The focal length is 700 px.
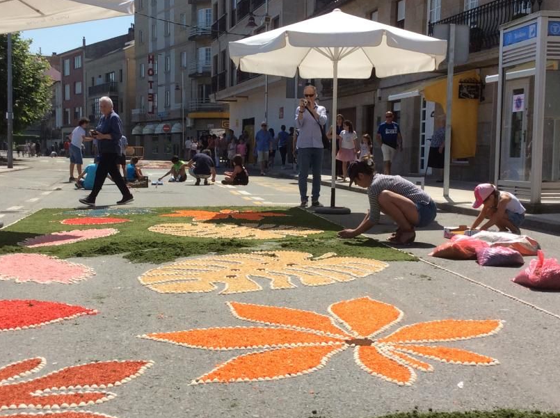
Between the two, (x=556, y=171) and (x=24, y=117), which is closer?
(x=556, y=171)

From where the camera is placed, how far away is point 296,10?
119ft

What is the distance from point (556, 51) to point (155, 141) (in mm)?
62751

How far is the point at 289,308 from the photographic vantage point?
4.50 m

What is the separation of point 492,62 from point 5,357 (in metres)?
18.0

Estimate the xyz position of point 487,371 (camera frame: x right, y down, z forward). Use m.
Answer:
(0.99, 0.78, 3.34)

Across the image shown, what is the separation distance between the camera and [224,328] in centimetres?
399

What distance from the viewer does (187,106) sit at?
6323 centimetres

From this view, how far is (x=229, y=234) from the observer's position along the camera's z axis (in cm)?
807

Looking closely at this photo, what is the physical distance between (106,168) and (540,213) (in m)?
7.07

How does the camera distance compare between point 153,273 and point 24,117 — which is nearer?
point 153,273

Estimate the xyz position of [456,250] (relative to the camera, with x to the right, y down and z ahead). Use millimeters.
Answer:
(1658, 386, 6571)

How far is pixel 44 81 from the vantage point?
39386mm

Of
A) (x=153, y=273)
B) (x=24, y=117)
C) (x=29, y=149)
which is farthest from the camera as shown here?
(x=29, y=149)

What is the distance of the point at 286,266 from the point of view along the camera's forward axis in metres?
5.99

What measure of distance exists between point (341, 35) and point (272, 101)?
30.5 metres

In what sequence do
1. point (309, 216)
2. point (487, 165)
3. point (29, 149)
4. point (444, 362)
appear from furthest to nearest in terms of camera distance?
point (29, 149) → point (487, 165) → point (309, 216) → point (444, 362)

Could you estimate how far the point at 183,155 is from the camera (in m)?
62.1

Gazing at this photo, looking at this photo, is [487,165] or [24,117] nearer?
[487,165]

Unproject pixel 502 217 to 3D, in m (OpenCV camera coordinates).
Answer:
(2.34, 0.09, 7.37)

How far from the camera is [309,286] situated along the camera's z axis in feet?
17.2

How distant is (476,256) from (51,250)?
4.08m

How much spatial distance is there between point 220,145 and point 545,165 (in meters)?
28.7
